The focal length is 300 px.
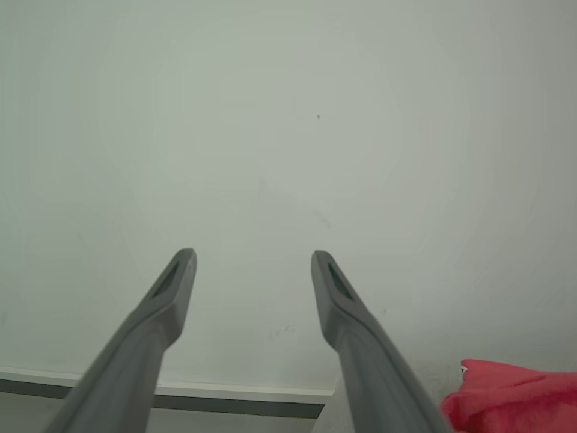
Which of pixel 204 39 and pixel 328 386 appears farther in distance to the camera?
pixel 328 386

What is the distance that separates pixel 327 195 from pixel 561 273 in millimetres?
441

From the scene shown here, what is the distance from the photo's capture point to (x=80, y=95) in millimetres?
430

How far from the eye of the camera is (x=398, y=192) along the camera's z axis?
489 millimetres

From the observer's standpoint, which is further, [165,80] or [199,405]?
[199,405]

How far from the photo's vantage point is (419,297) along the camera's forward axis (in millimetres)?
536

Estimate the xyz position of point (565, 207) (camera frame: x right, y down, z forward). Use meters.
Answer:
(0.450, -0.014, 0.506)

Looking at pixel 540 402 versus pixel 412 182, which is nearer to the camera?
pixel 540 402

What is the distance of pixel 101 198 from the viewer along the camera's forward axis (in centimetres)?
46.4

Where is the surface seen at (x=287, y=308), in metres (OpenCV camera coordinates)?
(-0.003, 0.170, 0.529)

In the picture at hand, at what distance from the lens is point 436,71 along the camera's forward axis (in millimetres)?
451

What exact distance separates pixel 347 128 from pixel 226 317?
38.7cm

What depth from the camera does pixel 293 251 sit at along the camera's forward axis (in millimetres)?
504

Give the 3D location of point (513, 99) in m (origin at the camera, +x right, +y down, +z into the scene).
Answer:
(0.329, -0.171, 0.465)

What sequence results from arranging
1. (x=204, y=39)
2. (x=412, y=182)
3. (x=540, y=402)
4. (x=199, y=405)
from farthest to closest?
(x=199, y=405) > (x=412, y=182) > (x=204, y=39) > (x=540, y=402)

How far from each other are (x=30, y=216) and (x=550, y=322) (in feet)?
3.18

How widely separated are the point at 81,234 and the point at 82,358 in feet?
0.90

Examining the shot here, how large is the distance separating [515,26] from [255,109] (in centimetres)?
38.2

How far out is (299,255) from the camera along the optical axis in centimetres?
50.6

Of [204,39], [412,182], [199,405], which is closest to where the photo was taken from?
[204,39]

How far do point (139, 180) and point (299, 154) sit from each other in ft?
0.86

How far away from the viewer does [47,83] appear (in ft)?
1.39

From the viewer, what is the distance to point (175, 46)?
42.5cm
